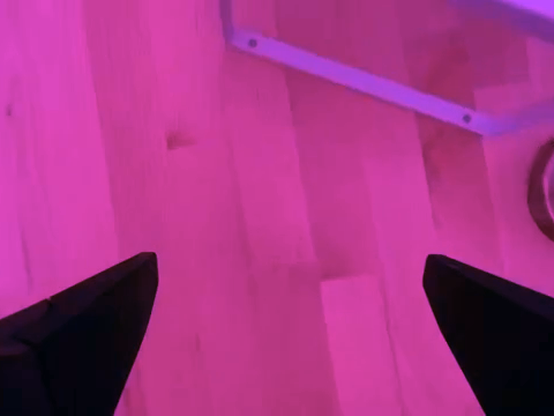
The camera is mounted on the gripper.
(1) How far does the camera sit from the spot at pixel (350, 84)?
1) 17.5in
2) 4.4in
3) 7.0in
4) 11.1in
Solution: 4
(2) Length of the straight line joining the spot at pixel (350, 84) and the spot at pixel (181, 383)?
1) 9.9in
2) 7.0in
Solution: 1
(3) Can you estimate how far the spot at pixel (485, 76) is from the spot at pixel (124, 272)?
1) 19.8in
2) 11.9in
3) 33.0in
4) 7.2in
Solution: 2
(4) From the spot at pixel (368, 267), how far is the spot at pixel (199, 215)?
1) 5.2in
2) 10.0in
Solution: 1
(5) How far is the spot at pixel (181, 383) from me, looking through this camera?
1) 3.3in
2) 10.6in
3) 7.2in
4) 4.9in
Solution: 2
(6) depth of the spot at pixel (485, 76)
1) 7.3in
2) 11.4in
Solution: 2
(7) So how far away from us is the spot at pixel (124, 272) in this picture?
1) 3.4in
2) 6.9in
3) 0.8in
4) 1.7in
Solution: 1
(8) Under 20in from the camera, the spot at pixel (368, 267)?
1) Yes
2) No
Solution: 1
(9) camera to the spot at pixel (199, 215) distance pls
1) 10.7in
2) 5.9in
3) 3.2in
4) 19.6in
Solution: 1
